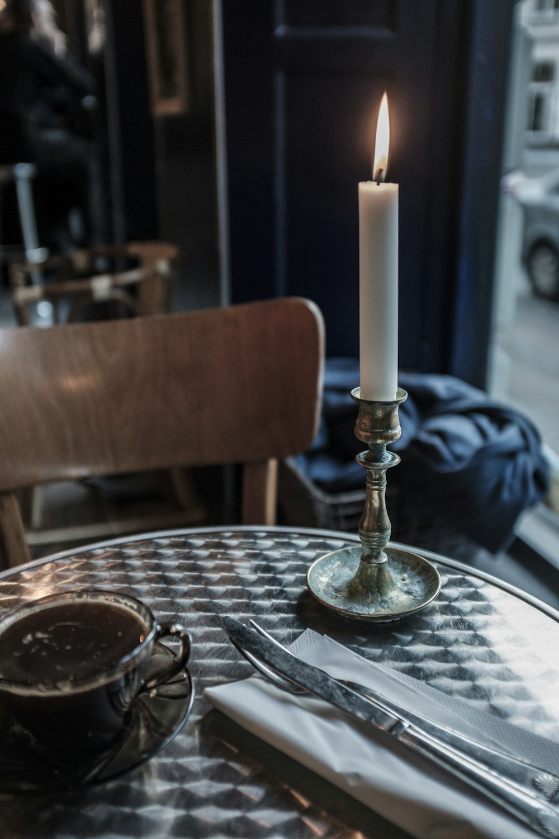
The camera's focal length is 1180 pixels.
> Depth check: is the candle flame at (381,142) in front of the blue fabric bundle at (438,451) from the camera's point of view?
yes
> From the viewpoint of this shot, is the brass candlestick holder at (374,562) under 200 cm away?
yes
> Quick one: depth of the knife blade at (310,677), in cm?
61.2
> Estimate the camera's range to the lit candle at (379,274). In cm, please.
62.4
